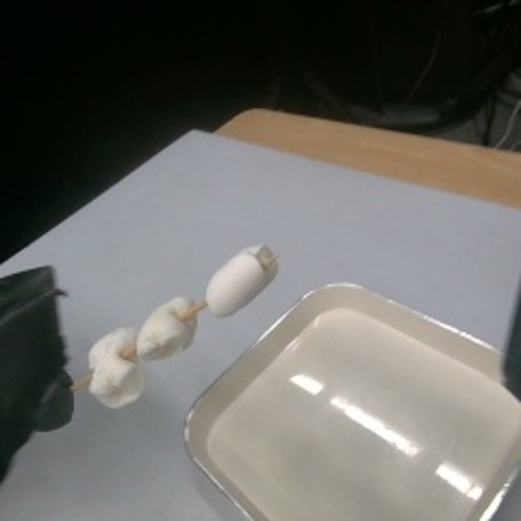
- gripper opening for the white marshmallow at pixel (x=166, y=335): 20 mm
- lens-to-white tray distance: 261 mm
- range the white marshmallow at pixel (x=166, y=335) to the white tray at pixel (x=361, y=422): 145 mm
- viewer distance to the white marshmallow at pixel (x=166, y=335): 171 mm
